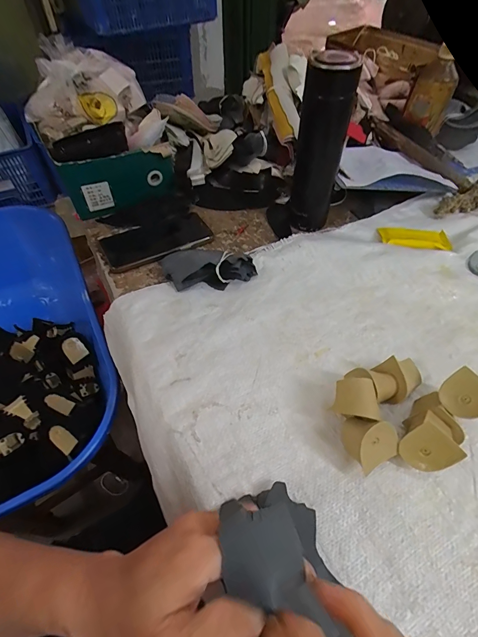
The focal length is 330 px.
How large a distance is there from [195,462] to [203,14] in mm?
2714

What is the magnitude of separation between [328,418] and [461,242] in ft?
1.234

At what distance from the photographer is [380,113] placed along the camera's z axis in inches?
26.48

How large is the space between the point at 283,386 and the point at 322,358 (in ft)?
0.207

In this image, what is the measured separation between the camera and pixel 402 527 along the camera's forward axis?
293 mm

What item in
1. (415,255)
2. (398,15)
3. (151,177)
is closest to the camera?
(415,255)

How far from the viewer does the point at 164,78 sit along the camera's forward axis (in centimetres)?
177.0

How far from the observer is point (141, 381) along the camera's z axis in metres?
0.382

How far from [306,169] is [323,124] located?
0.070 metres

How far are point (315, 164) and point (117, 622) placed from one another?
20.62 inches

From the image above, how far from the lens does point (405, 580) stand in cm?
27.1

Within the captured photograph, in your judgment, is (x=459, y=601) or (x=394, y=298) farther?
(x=394, y=298)

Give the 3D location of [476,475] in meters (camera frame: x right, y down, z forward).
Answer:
(0.228, 0.150, 0.319)

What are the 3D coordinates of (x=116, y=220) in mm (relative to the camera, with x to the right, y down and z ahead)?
(-212, -169, 573)

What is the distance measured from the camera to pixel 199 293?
1.501 ft

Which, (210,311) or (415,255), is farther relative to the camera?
(415,255)

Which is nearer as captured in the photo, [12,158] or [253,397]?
[253,397]

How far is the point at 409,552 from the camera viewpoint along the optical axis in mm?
282

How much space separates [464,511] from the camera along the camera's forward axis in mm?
302

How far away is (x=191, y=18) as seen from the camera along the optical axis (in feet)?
6.684

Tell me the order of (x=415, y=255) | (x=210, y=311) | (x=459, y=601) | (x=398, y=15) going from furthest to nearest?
(x=398, y=15), (x=415, y=255), (x=210, y=311), (x=459, y=601)

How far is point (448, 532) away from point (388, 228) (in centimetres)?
43.2

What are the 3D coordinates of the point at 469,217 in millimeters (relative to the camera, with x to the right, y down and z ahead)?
(393, -173, 568)
